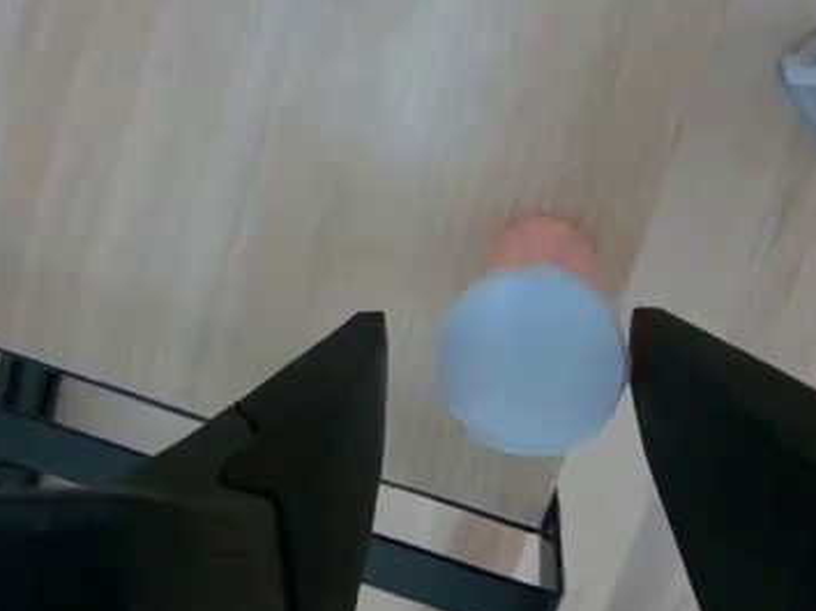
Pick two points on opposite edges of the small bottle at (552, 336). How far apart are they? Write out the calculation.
Actual size ≈ 2.4 cm
Edge pixels: (441, 336), (623, 336)
Size in the image = 623 - 441 = 182 px
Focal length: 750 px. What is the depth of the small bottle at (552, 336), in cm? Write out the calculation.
Depth = focal length * actual size / size in the image = 750 * 2.4 / 182 = 9.9 cm
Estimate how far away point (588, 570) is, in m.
0.331
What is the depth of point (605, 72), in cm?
15.3
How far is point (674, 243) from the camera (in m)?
0.303
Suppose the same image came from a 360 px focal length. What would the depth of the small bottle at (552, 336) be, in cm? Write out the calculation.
Depth = focal length * actual size / size in the image = 360 * 2.4 / 182 = 4.7 cm
